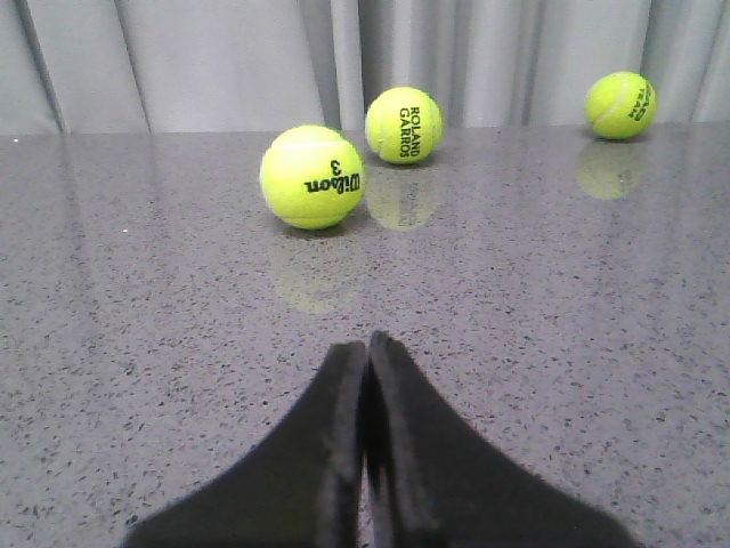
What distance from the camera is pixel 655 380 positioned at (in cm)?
23.5

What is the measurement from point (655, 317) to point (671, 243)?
0.10m

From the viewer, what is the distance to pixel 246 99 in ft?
2.04

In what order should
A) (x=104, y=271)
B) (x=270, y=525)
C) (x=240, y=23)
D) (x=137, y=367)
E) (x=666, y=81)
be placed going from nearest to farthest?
1. (x=270, y=525)
2. (x=137, y=367)
3. (x=104, y=271)
4. (x=240, y=23)
5. (x=666, y=81)

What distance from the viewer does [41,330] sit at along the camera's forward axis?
0.28 m

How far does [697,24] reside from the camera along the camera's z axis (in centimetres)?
60.2

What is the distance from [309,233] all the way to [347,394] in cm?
28.5

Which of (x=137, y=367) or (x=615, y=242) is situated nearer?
(x=137, y=367)

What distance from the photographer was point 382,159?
0.51 meters

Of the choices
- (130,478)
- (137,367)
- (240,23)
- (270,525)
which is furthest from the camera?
(240,23)

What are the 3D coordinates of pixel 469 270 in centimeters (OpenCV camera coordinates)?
(6.0, 1.2, 32.6)

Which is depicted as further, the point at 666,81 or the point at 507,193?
the point at 666,81

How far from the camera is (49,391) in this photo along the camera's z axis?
0.24m

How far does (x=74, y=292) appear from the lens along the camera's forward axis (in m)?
0.31

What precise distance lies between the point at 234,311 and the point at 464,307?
0.390ft

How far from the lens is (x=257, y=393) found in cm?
23.1

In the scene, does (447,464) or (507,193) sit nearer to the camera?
(447,464)

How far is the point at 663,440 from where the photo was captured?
20.5 cm

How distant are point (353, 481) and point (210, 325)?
0.21 metres

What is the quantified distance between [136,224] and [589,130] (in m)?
0.48

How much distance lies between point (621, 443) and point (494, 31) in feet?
1.65

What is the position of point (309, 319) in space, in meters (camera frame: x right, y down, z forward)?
(-0.028, 0.035, 0.281)

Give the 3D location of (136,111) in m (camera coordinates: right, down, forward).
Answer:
(-0.254, -0.152, 0.623)
